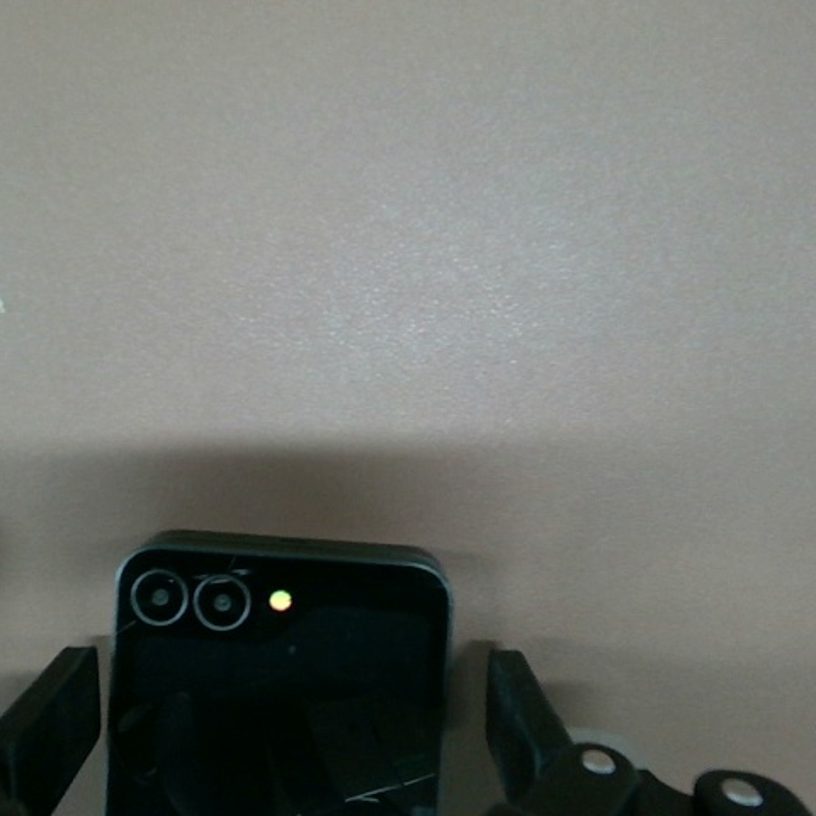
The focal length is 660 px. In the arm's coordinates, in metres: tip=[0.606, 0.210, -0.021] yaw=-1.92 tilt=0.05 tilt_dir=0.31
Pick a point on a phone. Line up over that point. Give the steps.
Phone: at (281, 663)
Spot straight below the gripper: (295, 664)
Offset right in the image ≈ 0.000 m
Offset up in the image ≈ 0.012 m
Image right, in the arm's axes = (cos(yaw), sin(yaw)) = (cos(-1.92), sin(-1.92)) = (-0.342, -0.940)
Image up, in the arm's axes = (-sin(yaw), cos(yaw)) = (0.940, -0.342)
Move = offset right × image right + offset up × image up = 0.000 × (-0.342, -0.940) + 0.012 × (0.940, -0.342) = (0.011, -0.004) m
Goal = tip + move = (0.606, 0.210) + (0.011, -0.004) = (0.617, 0.206) m
Length of the move = √(0.011² + (-0.004)²) = 0.012 m
Lined up to begin with (within 0.02 m)? 0.012 < 0.02, so yes
